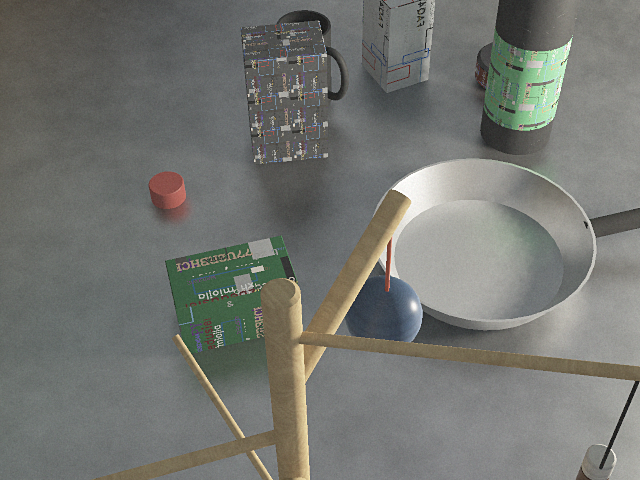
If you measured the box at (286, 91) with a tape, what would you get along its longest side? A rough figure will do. 17 cm.
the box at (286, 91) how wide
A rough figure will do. 9 cm.
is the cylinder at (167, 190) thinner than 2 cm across No.
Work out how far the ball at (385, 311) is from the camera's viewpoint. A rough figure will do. 48 cm.
